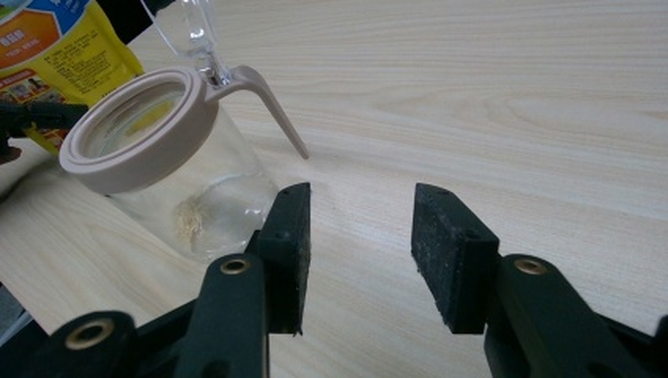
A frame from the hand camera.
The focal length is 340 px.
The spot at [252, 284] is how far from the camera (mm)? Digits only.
65
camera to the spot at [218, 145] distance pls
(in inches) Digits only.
6.9
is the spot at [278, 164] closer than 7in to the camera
no
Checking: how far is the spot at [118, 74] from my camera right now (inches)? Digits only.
12.9
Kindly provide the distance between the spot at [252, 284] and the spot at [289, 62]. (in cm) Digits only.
31.8
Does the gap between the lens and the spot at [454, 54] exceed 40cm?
no
